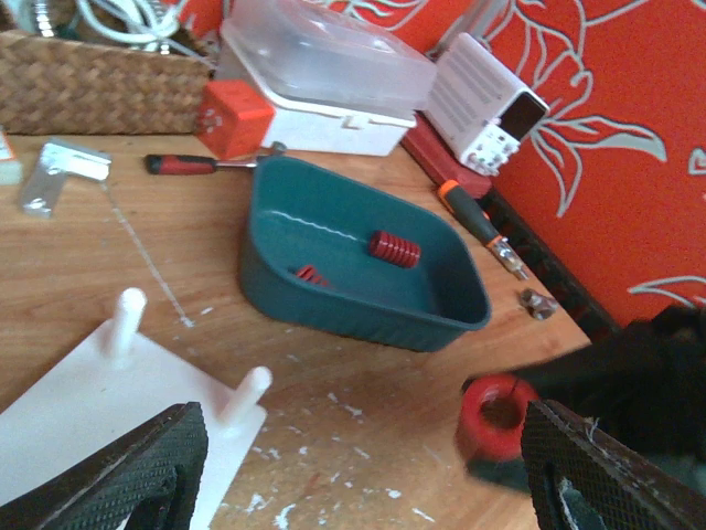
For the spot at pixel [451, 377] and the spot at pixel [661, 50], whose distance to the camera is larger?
The spot at pixel [661, 50]
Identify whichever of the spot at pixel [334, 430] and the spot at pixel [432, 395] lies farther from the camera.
The spot at pixel [432, 395]
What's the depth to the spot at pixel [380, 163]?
~65.5 centimetres
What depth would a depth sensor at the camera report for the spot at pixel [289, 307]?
~33.8 centimetres
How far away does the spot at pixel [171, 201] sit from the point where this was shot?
~38.7 centimetres
